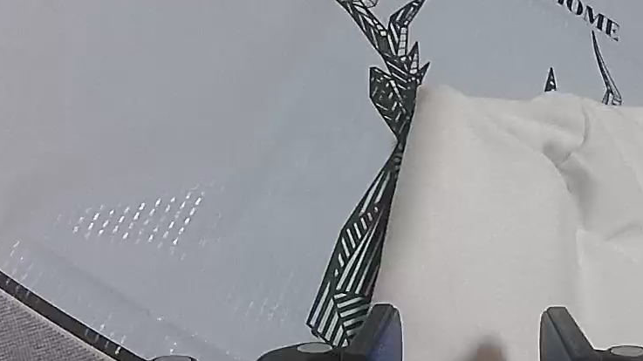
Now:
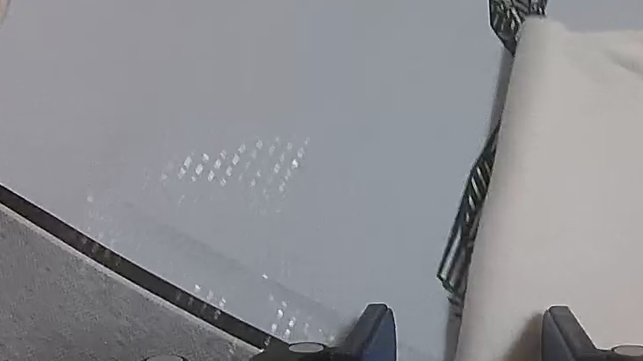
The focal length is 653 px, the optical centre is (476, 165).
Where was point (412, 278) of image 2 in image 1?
[285, 325]
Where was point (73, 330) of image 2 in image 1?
out of view
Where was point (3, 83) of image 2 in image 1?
out of view
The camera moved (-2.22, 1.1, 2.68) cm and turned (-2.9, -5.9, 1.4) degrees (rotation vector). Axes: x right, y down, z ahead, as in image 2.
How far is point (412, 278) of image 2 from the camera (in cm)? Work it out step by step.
Match in image 1: (285, 325)
Lens distortion: too large to triangulate
Depth by eye ≈ 19.1 cm
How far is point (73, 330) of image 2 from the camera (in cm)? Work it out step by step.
Match in image 1: out of view, so can't triangulate
Depth by eye ≈ 15.3 cm
